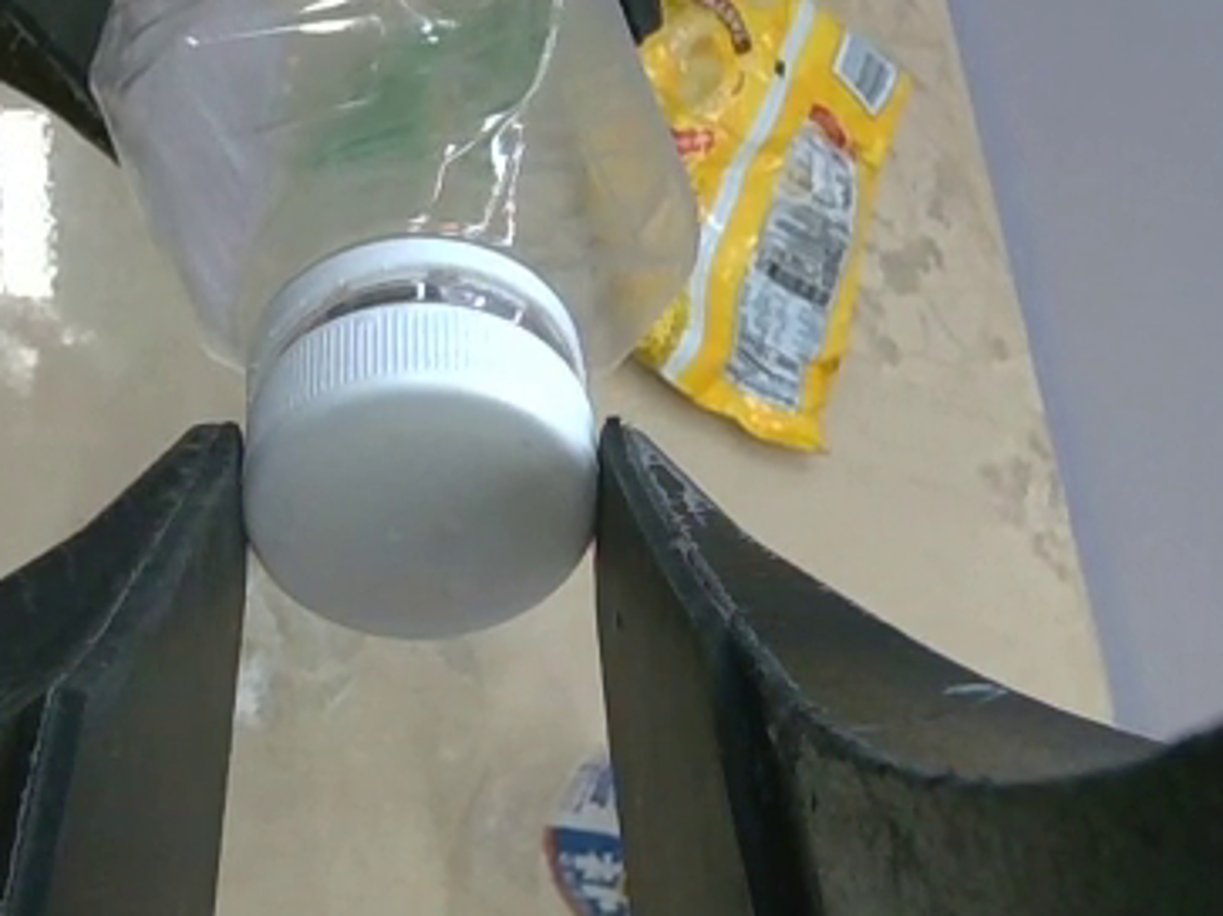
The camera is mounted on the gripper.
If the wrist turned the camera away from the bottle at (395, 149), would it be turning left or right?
Right
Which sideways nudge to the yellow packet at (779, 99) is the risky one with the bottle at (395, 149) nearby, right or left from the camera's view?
Left
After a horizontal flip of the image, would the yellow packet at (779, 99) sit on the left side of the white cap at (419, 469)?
Yes
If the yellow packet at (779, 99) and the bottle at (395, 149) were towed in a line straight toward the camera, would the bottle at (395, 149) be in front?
Yes
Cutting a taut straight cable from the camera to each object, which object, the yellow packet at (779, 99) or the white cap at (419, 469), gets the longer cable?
The yellow packet
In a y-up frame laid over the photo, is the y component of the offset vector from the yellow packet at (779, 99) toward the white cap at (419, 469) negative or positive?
Negative
